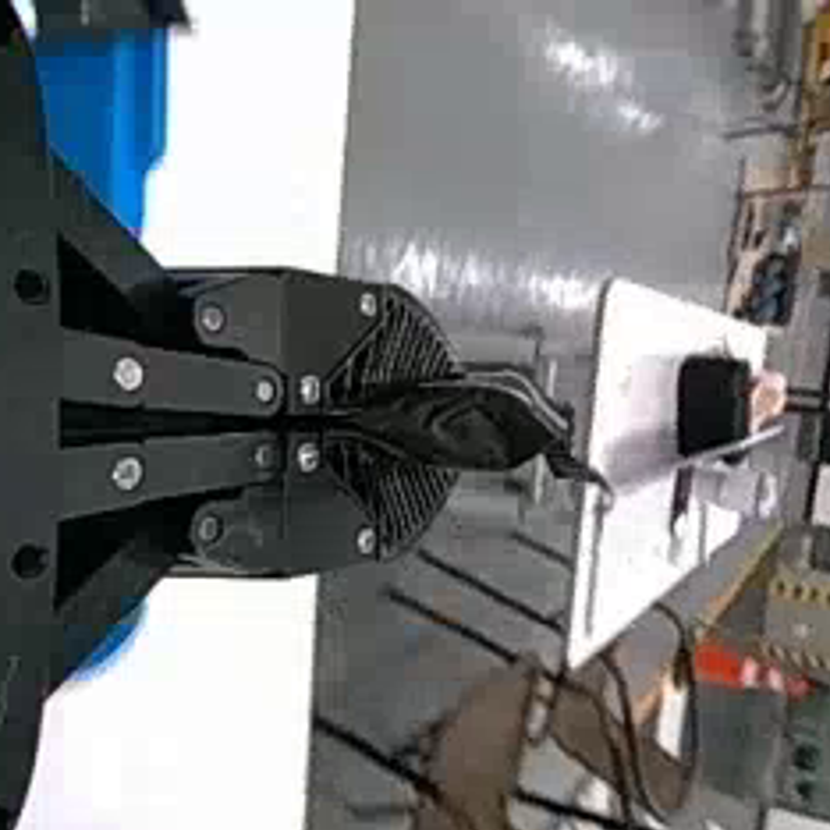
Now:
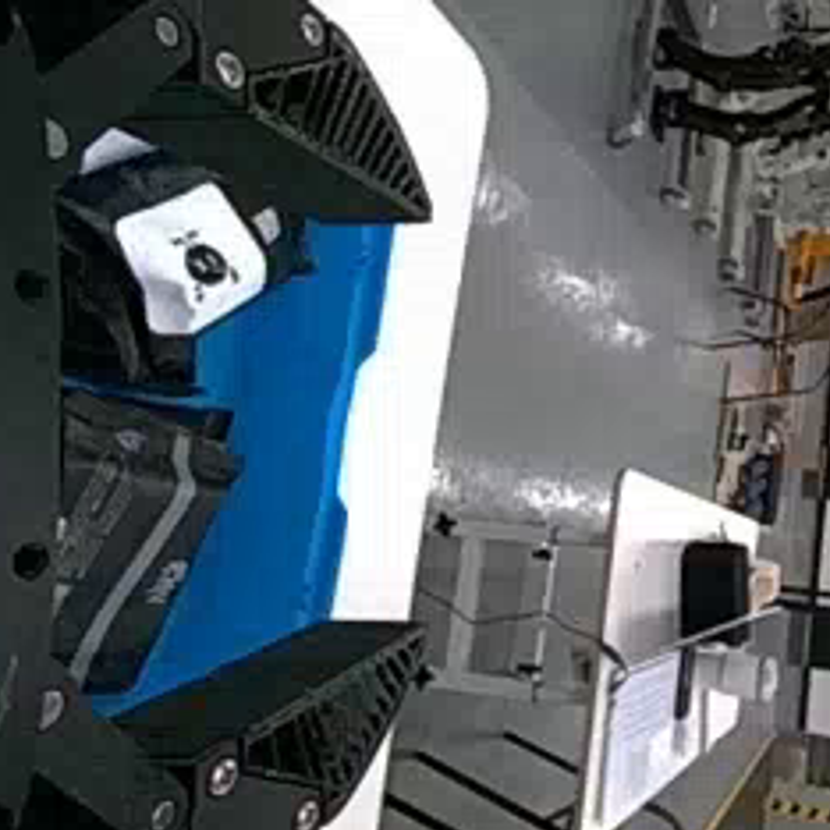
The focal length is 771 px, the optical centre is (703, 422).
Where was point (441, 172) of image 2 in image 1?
out of view
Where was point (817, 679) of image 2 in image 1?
[825, 475]
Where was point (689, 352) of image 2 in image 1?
[701, 141]
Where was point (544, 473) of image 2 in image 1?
[541, 272]
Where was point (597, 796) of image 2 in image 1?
[587, 609]
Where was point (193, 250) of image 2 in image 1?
out of view
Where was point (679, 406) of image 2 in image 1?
[690, 201]
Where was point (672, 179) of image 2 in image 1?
out of view
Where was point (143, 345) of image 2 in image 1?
out of view
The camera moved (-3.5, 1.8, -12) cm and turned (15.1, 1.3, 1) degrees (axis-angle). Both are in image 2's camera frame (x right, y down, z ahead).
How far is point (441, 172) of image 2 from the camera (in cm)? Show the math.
Match in image 1: out of view, so can't triangulate
Depth by eye ≈ 60.4 cm
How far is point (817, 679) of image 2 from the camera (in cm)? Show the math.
Match in image 1: (825, 475)
Lens distortion: small
Without the rotation = (825, 475) rotated by (-15.1, -1.3, -1) degrees = (816, 685)
Parallax in y = 685 - 679 = 6 px, too small to triangulate
Depth by eye ≈ 990.6 cm
